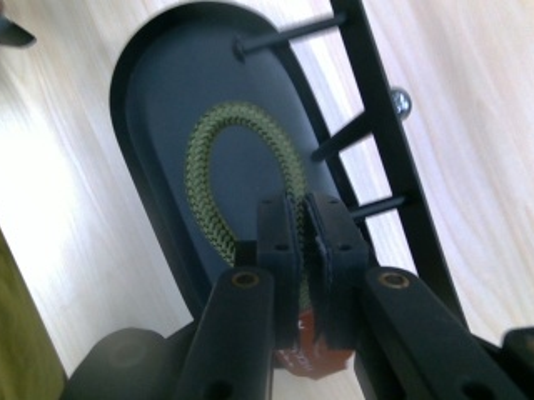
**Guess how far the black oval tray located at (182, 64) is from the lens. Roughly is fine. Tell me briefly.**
Close to 30 cm.

